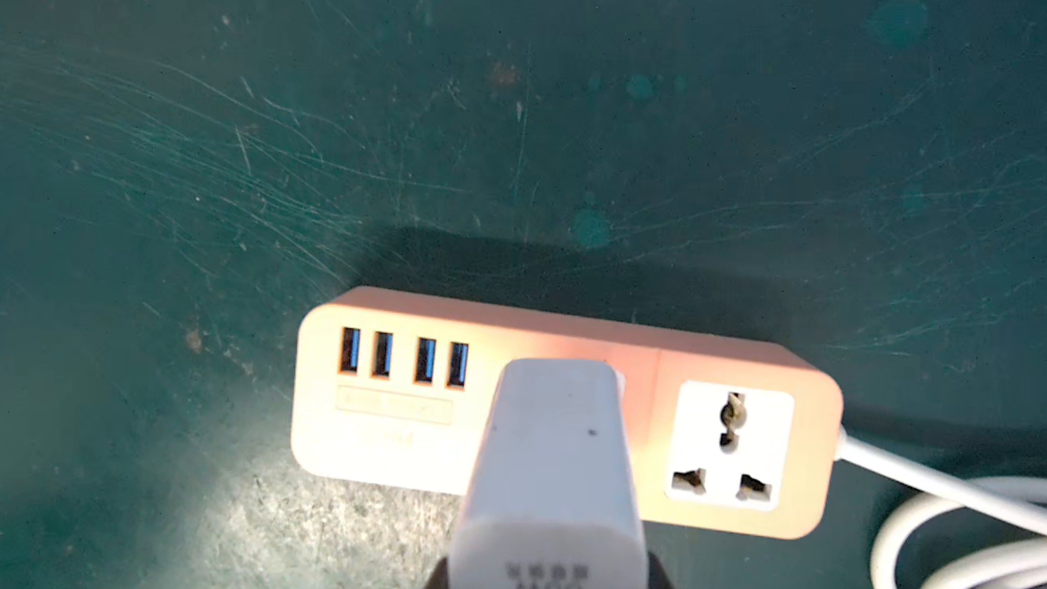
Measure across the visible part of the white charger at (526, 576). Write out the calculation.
True span: about 2.7 cm
Edges: (449, 576), (646, 576)
Span in pixels = 646 - 449 = 197 px
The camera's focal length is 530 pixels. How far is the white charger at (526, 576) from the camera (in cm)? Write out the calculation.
Depth = focal length * true span / span in pixels = 530 * 2.7 / 197 = 7.3 cm
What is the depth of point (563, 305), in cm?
18.3
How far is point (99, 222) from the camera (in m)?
0.180
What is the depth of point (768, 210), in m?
0.180
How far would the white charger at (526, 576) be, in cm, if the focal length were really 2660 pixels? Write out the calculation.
Depth = focal length * true span / span in pixels = 2660 * 2.7 / 197 = 36.5 cm
